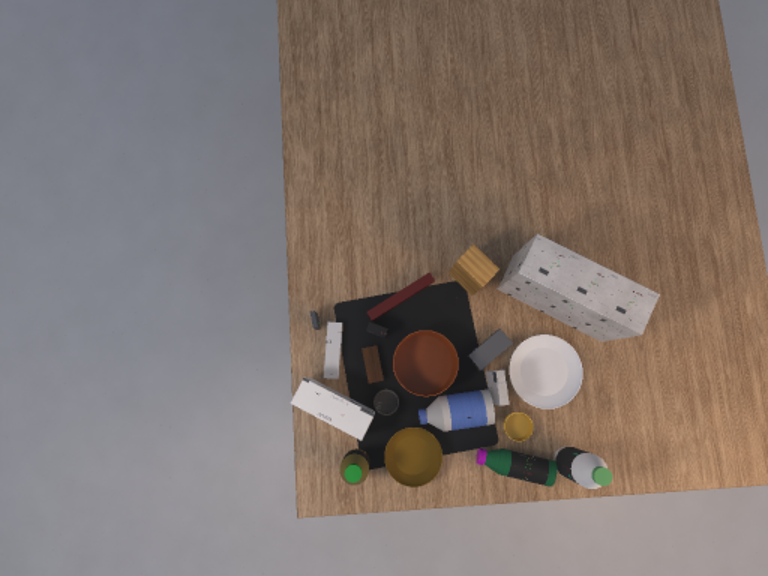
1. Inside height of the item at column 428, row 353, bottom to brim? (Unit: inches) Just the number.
2.6
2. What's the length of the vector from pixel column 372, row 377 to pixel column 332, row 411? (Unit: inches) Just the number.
5.1
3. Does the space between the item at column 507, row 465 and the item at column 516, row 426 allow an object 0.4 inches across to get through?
Yep
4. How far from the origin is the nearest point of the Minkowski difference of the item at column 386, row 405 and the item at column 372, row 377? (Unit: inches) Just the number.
0.7
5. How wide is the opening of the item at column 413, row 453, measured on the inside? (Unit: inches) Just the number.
4.3
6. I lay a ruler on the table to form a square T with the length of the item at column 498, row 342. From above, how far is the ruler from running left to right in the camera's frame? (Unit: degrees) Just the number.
48
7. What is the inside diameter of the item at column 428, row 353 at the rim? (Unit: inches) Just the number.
4.8
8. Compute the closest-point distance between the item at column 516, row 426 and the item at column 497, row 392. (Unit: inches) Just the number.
1.1
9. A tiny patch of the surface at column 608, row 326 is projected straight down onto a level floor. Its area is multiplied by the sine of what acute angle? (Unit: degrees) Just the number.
1
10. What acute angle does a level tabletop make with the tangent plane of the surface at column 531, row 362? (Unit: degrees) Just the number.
1
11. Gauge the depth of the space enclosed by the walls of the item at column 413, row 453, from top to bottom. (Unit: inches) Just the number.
1.1
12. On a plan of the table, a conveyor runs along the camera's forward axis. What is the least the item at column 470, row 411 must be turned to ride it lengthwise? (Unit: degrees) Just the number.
80
